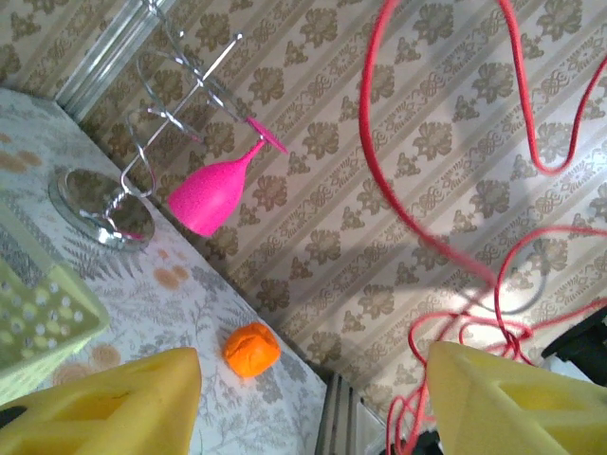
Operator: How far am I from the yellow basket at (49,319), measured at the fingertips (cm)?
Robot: I estimate 26.9 centimeters.
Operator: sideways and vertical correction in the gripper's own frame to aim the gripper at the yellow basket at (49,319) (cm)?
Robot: It's 19.6 centimeters to the left and 11.0 centimeters down.
